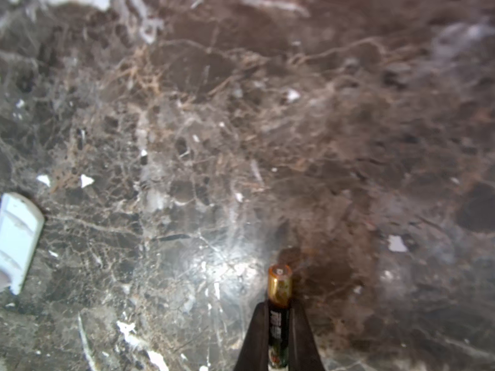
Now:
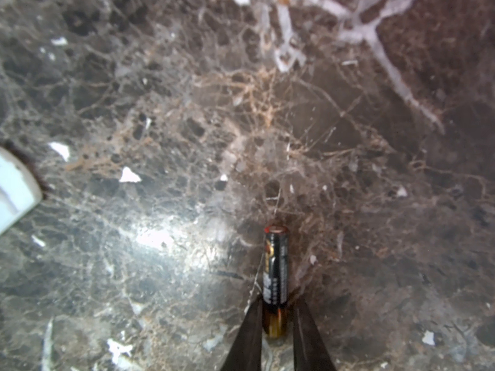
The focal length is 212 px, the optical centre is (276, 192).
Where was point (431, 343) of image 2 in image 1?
[403, 249]
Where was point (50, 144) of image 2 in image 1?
[37, 178]
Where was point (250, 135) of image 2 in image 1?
[149, 108]
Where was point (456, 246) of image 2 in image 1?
[379, 125]
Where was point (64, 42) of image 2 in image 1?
[22, 102]
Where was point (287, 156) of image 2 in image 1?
[181, 111]
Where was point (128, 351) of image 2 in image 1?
[133, 329]
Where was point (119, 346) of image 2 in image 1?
[125, 326]
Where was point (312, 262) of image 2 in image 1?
[240, 200]
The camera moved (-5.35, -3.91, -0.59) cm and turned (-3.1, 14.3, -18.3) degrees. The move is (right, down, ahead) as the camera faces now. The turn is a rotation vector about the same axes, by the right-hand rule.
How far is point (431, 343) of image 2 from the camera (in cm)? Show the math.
Match in image 1: (403, 249)
Lens distortion: small, but non-square pixels can throw off triangulation
Estimated depth ≈ 9.9 cm
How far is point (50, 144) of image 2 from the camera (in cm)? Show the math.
Match in image 1: (37, 178)
Lens distortion: small
With the camera's turn undone = (37, 178) rotated by (3.1, -14.3, 18.3) degrees = (-111, 38)
Disparity in x = -111 - 50 = -161 px
Pixels from centre = -111 - 276 = -387 px
Depth = (focal length × move right - pixels from centre × move ahead) / disparity = (212 × (-5.35) - (-387) × (-0.59)) / (-161) = (-1134.2 - 228.33) / (-161) = -1362.53 / (-161) = 8.5 cm
